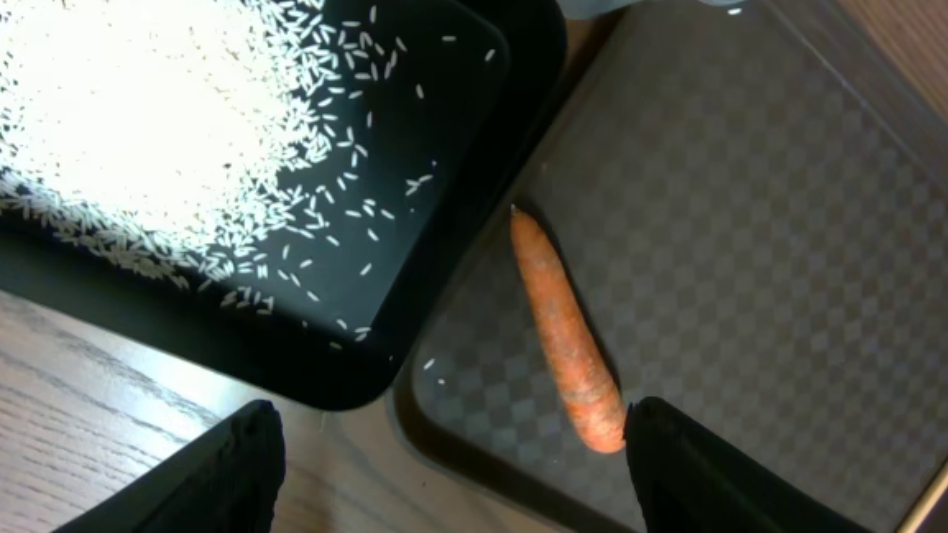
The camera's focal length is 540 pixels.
I need the approach-axis distance from the fingertips to the black tray at <470, 130>.
a: 16.9 centimeters b: 24.4 centimeters
Answer: a: 16.9 centimeters
sideways move needed to align with the black tray at <470, 130>?
Answer: right 0.9 centimeters
